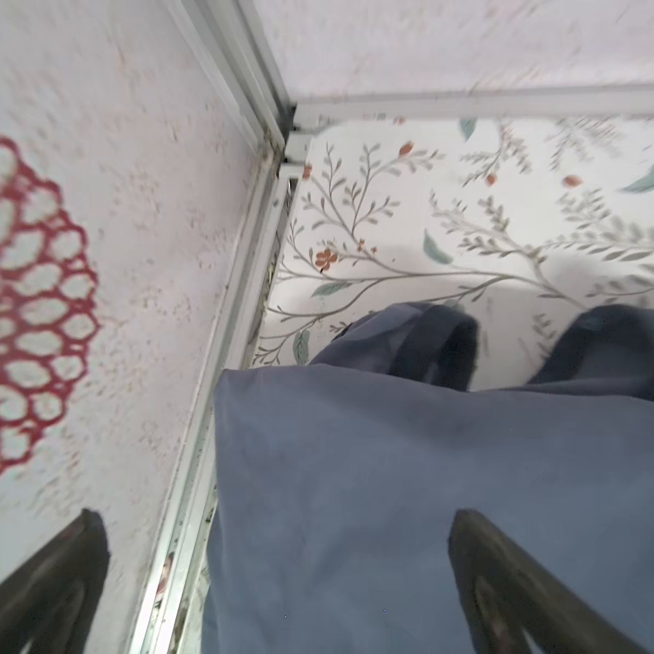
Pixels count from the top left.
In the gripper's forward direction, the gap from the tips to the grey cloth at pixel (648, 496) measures 3.0cm.
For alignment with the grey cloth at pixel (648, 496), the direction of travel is right.
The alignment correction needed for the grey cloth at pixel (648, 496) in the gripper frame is 13.3cm to the right and 2.4cm down.
